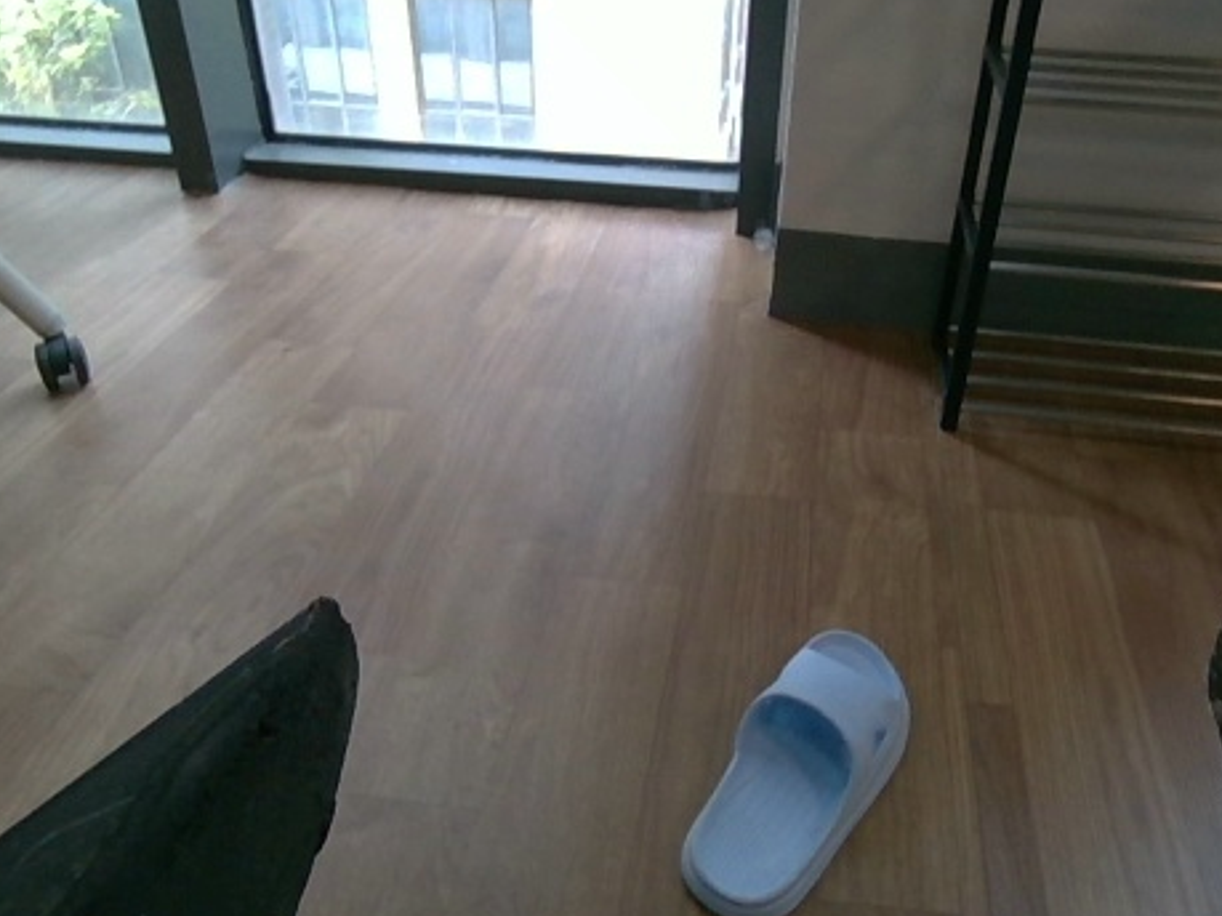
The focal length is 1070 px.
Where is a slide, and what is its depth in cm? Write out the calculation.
Pixel: (802, 773)
Opposite edges: (708, 909), (879, 652)
Span in pixels = √((879 − 708)² + (909 − 652)²) = 309 px
Actual span ≈ 19.7 cm
Depth = focal length × actual span ÷ span in pixels = 1070 × 19.7 ÷ 309 = 68.2 cm
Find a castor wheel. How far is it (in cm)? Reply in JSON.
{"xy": [59, 363], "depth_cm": 109.2}
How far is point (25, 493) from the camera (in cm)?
95.1
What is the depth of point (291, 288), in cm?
130.0
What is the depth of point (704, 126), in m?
1.601
